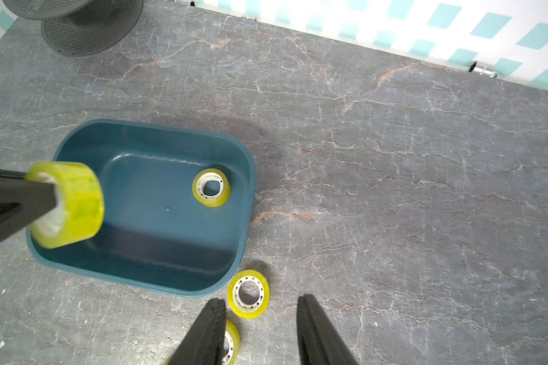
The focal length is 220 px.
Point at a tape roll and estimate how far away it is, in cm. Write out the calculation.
Position in the image: (73, 221)
Endpoints: (61, 162), (69, 243)
Span in the image = sqrt((69 - 61)^2 + (243 - 162)^2) = 81 px
True span: about 4.6 cm
Distance from the camera = focal length * true span / span in the image = 220 * 4.6 / 81 = 12.5 cm
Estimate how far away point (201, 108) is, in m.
0.346
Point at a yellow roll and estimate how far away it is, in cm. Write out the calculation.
Position in the image: (247, 311)
Endpoints: (227, 294), (269, 294)
Span in the image = 269 - 227 = 42 px
True span: about 4.8 cm
Distance from the camera = focal length * true span / span in the image = 220 * 4.8 / 42 = 25.1 cm
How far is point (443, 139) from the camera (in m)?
0.304
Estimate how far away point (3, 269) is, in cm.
29.7
